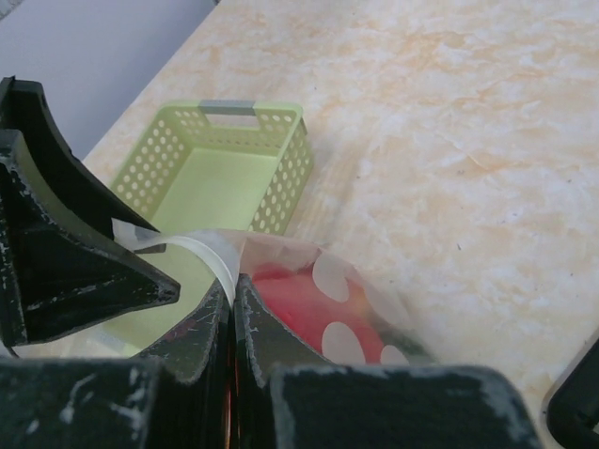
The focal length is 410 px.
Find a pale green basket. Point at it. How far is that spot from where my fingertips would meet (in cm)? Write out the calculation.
Where the fingertips would meet: at (233, 282), depth ≈ 14.9 cm
Pale green basket: at (215, 171), depth ≈ 54.4 cm
Forward = object depth - fingertip depth = 54.4 - 14.9 = 39.5 cm
Right of the fingertips ≈ -3.5 cm
Down from the fingertips ≈ -9.4 cm
Straight-line distance = √(forward² + right² + down²) = √(39.5² + (-3.5)² + (-9.4)²) = 40.8 cm
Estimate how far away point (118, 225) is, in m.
0.240
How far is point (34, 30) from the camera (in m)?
0.618
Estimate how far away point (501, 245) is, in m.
0.354
